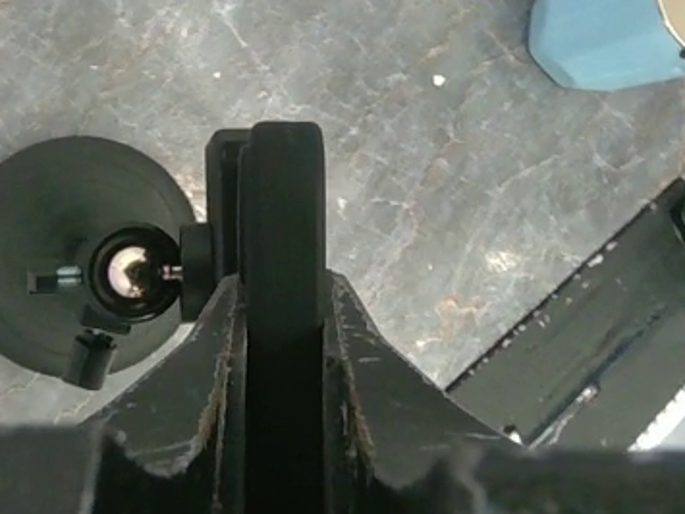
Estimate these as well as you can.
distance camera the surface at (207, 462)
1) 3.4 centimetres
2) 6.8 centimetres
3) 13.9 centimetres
2)
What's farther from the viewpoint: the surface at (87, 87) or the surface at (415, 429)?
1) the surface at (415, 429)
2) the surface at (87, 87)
2)
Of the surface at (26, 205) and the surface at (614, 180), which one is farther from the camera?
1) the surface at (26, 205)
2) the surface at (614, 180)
2)
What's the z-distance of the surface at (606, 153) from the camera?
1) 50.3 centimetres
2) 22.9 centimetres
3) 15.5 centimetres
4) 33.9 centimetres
1)
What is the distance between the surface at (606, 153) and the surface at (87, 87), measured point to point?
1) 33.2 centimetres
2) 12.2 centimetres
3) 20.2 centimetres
1)
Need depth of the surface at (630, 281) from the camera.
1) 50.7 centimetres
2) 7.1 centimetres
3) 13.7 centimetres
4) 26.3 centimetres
1)
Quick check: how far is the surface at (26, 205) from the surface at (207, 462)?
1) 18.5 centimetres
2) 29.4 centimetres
2)
